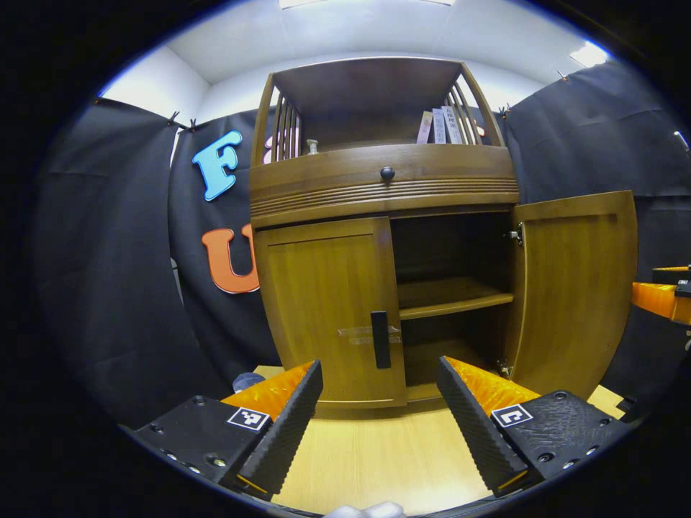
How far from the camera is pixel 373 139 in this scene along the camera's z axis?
75.0 cm

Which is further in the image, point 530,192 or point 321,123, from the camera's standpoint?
point 530,192

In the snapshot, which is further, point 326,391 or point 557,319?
point 326,391

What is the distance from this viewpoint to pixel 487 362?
1.698 feet

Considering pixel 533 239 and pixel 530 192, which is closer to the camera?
pixel 533 239

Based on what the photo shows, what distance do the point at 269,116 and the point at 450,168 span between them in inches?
37.11

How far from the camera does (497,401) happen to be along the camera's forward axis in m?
0.070

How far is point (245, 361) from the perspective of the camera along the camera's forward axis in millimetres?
898

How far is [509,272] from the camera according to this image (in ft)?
1.366

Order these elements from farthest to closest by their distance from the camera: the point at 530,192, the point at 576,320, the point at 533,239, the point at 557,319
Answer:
the point at 530,192
the point at 533,239
the point at 557,319
the point at 576,320

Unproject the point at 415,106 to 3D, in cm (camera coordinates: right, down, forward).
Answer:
(22.9, -64.7, 65.1)

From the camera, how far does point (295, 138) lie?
2.297ft

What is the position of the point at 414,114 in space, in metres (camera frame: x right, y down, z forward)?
(0.241, -0.648, 0.703)

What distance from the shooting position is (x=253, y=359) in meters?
0.897

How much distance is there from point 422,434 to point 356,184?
26.37 inches

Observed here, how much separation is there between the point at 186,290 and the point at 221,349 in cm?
33.5

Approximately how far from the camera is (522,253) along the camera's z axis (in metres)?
0.359

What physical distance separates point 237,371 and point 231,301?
0.403 meters

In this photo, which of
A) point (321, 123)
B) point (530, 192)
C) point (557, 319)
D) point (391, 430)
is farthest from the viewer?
point (530, 192)

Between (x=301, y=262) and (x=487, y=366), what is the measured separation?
594 mm

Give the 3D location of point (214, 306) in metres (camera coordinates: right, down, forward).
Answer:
(-0.570, 0.219, 0.855)

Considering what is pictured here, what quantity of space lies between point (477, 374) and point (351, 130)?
90.7 centimetres

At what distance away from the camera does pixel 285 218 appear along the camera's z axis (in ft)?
1.400
